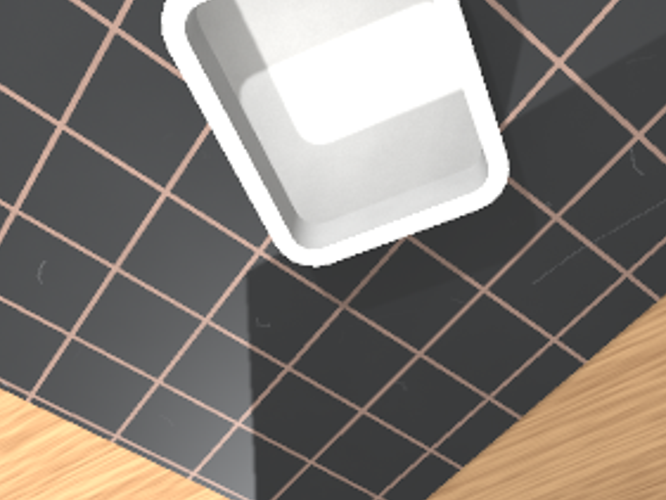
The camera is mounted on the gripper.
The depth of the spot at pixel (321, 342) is 30.4 cm.
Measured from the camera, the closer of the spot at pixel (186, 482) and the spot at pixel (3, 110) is the spot at pixel (3, 110).
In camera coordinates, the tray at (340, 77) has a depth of 25.1 cm.
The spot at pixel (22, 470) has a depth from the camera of 34.7 cm.
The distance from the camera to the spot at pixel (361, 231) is 25.8 cm.
